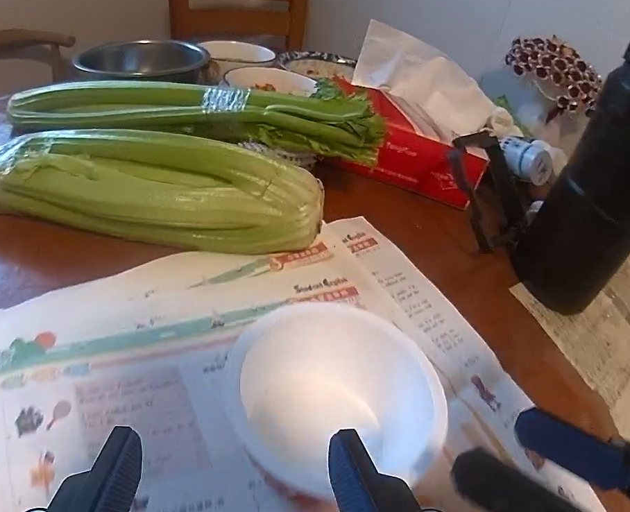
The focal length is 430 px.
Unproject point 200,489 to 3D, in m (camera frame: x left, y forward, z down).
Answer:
(0.053, 0.180, 0.113)

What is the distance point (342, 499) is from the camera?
0.313 feet

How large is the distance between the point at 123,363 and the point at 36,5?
1191mm

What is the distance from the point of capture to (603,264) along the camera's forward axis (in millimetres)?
338

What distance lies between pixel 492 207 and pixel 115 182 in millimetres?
411

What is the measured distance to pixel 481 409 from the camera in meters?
0.264

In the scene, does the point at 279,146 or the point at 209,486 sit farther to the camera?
the point at 279,146

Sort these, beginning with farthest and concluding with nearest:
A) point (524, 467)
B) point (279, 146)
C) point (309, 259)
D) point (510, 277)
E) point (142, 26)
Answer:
1. point (142, 26)
2. point (510, 277)
3. point (279, 146)
4. point (309, 259)
5. point (524, 467)

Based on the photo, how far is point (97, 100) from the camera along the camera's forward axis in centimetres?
35.9

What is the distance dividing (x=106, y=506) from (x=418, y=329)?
26.1cm

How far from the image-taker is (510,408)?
0.897 feet

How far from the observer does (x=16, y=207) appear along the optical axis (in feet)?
0.892

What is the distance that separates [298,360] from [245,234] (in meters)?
0.109

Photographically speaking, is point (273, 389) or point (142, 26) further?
point (142, 26)

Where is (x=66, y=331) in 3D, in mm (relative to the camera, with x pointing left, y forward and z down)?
(149, 225, 42)

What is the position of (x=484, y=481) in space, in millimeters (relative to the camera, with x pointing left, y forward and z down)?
(-59, 119, 70)

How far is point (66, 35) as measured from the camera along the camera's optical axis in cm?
86.9

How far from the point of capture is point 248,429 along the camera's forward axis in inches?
6.34

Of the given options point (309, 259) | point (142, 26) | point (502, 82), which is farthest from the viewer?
point (142, 26)

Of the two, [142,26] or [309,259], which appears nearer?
[309,259]

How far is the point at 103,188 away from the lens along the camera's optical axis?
271 millimetres

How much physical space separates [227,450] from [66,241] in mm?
200

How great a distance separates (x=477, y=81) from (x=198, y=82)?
626mm
